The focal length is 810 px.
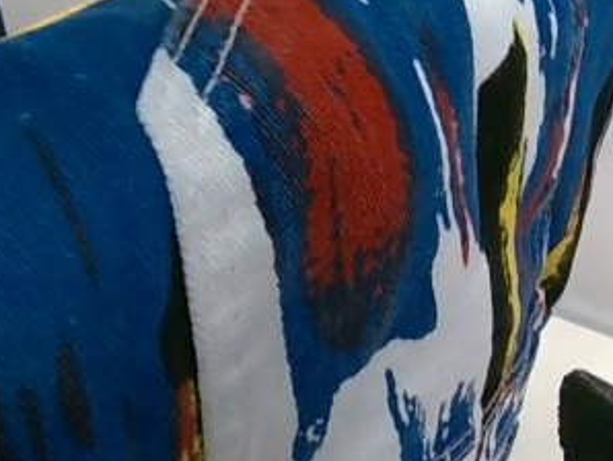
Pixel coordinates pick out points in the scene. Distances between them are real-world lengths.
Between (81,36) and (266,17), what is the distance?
3.1 cm

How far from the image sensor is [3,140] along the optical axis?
9.0cm

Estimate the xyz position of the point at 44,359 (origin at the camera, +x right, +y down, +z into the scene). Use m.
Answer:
(-0.028, 0.014, 0.087)

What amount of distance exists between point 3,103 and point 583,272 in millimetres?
616

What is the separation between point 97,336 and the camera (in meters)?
0.09

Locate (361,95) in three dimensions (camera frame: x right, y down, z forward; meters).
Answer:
(0.009, -0.022, 0.134)

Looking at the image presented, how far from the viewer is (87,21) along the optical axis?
108 millimetres

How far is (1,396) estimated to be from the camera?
8.3 centimetres

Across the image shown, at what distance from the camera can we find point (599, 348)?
2.063ft

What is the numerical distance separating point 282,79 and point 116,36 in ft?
0.08

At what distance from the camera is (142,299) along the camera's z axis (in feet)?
0.33

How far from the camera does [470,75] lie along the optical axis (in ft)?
0.53

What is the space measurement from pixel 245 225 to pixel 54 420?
3.8cm

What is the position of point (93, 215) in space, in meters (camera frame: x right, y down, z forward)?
(-0.025, -0.002, 0.094)

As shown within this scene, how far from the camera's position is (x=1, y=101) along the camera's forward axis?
0.09 m

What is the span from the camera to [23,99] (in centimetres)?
9.4

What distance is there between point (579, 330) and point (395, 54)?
55.4 cm
